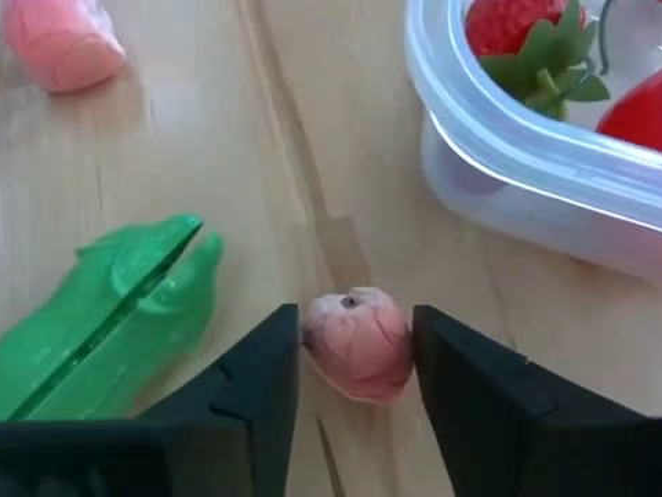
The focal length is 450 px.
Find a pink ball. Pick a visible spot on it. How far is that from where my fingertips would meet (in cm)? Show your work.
Where the fingertips would meet: pixel (368, 325), depth: about 10.9 cm
Pink ball: pixel (356, 330), depth: about 9.7 cm
Forward = object depth - fingertip depth = 9.7 - 10.9 = -1.2 cm
Right of the fingertips: about -0.4 cm
Down from the fingertips: about -0.1 cm
Total distance = sqrt(forward^2 + right^2 + down^2) = sqrt((-1.2)^2 + (-0.4)^2 + (-0.1)^2) = 1.3 cm
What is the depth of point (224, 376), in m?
0.069
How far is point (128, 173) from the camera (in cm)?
13.3
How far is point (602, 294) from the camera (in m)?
0.129
